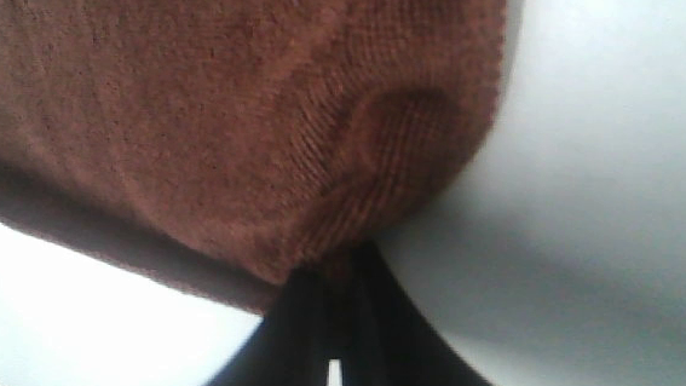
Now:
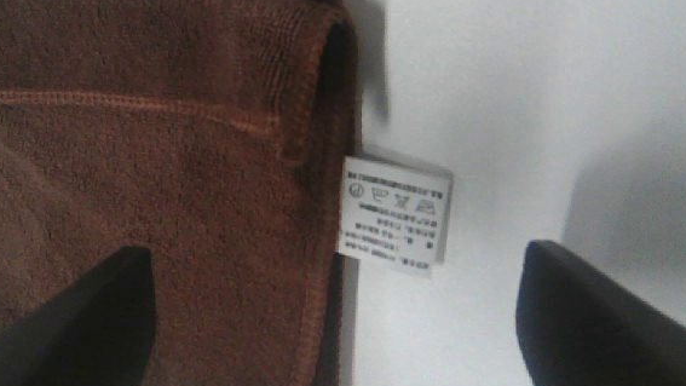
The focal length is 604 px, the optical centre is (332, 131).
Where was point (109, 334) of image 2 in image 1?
on the gripper
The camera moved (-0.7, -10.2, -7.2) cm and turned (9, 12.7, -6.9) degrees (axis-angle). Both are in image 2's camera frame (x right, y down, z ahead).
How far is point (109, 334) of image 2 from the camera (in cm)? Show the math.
In image 1: it moves with the camera, so can't triangulate
Depth by eye ≈ 9.8 cm
